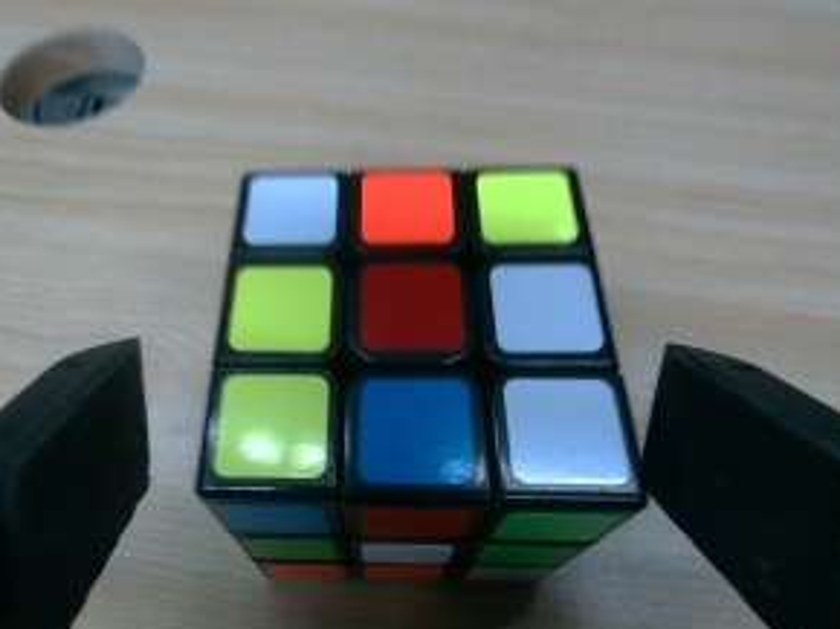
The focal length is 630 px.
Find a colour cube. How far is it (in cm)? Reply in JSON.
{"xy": [421, 450], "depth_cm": 8.0}
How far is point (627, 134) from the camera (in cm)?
18.0
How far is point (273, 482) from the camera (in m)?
0.08
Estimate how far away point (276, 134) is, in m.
0.19
